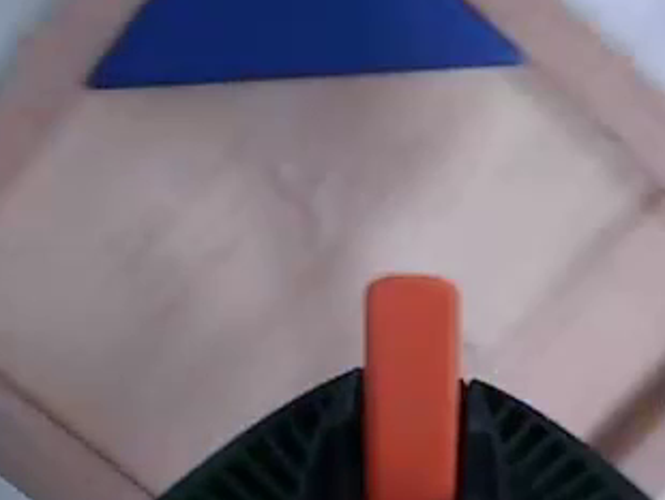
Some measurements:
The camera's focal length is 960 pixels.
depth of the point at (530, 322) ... 16.0 centimetres
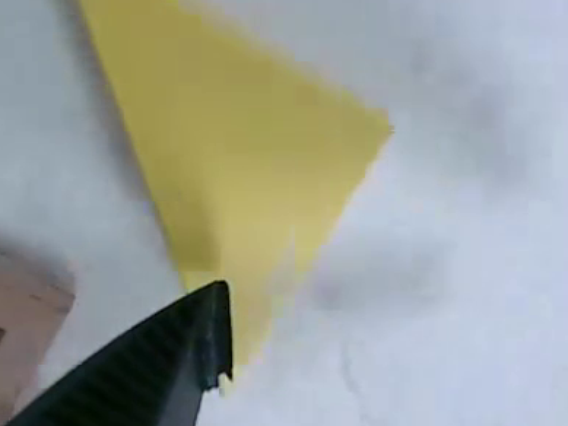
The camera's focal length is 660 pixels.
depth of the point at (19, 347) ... 13.6 centimetres
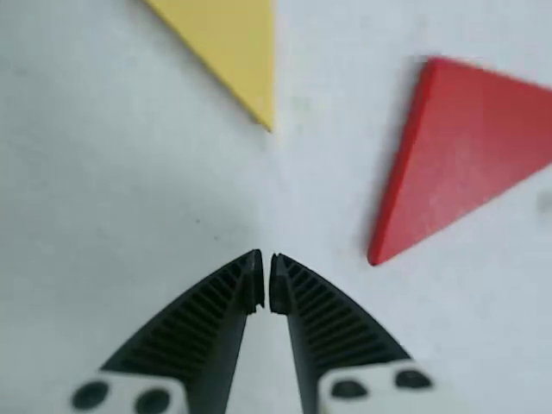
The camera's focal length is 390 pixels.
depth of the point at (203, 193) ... 13.4 centimetres
